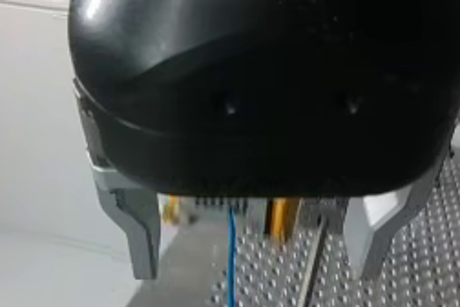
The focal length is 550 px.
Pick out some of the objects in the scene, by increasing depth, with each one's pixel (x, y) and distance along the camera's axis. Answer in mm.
- yellow object: [283, 214], 263 mm
- yellow object: [170, 212], 283 mm

